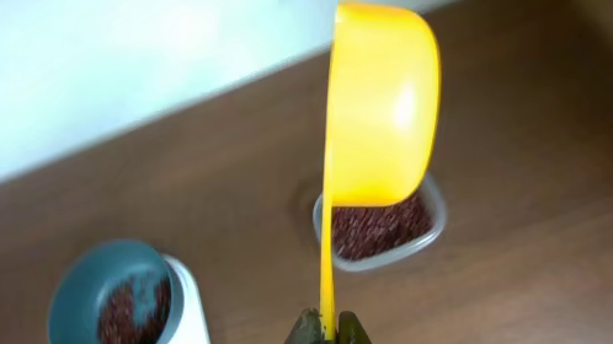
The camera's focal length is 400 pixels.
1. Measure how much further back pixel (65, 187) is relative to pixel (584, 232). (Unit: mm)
231 millimetres
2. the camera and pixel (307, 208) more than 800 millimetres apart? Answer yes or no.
no
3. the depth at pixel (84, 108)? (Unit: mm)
685 millimetres
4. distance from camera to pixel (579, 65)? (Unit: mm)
610 millimetres
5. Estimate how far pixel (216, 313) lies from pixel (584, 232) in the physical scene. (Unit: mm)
521 millimetres
